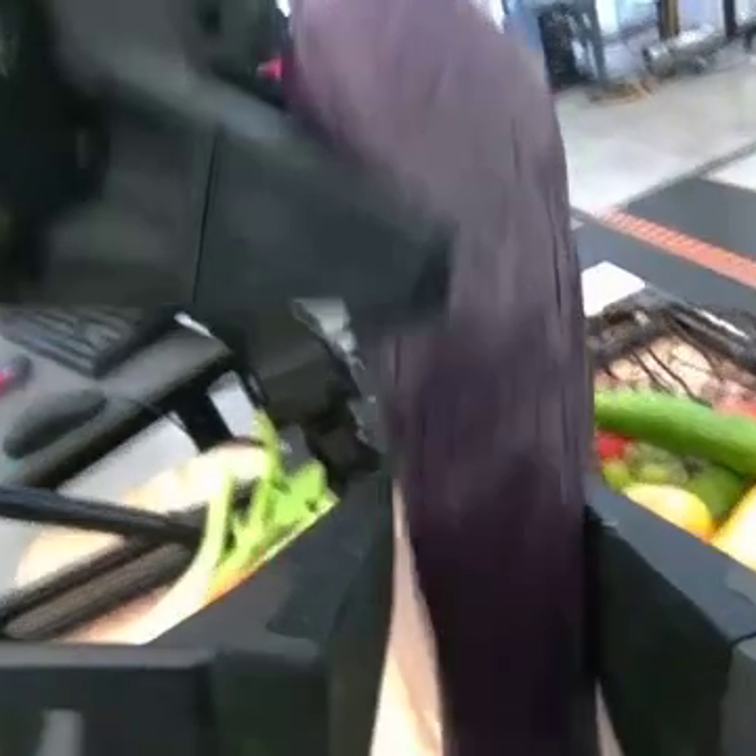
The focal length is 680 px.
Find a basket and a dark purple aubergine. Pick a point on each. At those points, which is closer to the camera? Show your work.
Basket: at (712, 355), depth ≈ 63.9 cm
Dark purple aubergine: at (418, 91), depth ≈ 8.3 cm
Comparison: 8.3 < 63.9
Closer: dark purple aubergine
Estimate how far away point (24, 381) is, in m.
0.968
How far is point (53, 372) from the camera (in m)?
0.952
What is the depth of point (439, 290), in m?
0.083
